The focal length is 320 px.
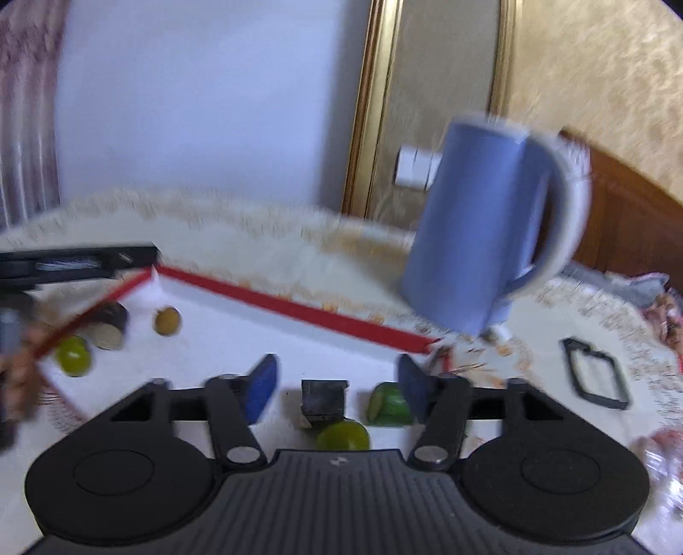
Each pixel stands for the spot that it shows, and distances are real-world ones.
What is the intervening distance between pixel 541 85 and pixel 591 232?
0.485 metres

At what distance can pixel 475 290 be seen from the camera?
0.320 metres

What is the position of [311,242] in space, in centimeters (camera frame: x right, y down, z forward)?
(-4.2, -6.8, 50.8)

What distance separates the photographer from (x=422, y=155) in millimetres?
782

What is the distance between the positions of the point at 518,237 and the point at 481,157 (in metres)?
0.089

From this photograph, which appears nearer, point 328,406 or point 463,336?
point 328,406

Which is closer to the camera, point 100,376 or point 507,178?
point 100,376

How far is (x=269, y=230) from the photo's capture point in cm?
53.0

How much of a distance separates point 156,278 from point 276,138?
27.34 inches

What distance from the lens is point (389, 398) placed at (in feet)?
0.710

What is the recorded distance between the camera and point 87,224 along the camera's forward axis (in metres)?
0.481

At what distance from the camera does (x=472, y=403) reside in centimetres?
7.8

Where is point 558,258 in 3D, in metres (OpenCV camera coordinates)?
(0.202, -0.025, 0.242)

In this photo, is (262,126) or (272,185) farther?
(272,185)

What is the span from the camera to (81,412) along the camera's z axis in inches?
6.86

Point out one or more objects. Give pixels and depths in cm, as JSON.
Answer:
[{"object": "tray", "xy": [299, 314], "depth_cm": 29.4}]

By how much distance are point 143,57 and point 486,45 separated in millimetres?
1075

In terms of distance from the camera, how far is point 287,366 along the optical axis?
0.266 meters
